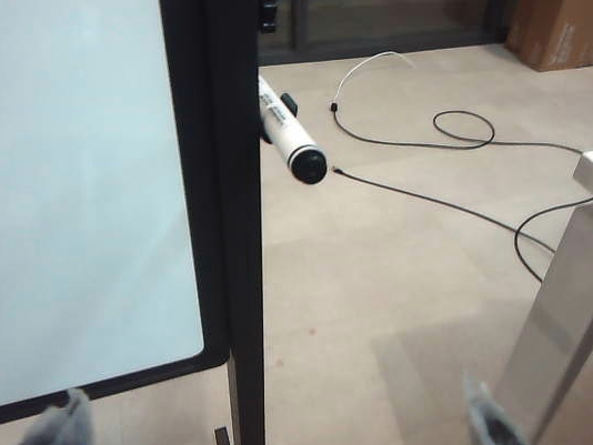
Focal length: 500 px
the spot at pixel 496,371 range from camera: 4 ft
3D distance between the spot at pixel 301,239 and the slim white marker pen at pixel 285,133: 4 ft
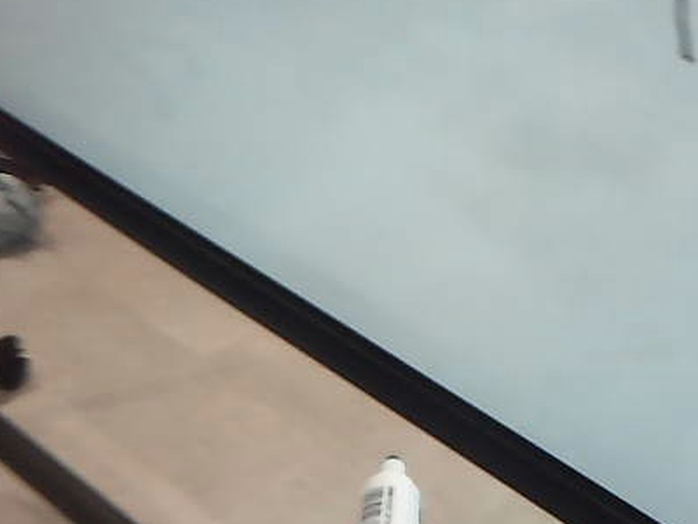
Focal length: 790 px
the black frame bar at pixel 56,489 range from camera: 3 ft
3D distance between the black frame bar at pixel 56,489 and the whiteboard at pixel 561,219: 2 ft
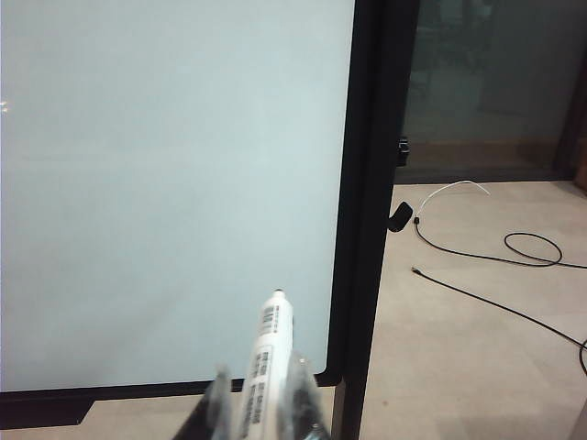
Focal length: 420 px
the spot at pixel 429,387 range from camera: 4 ft
3D distance between the spot at pixel 16,280 and the spot at pixel 420,83: 7 ft
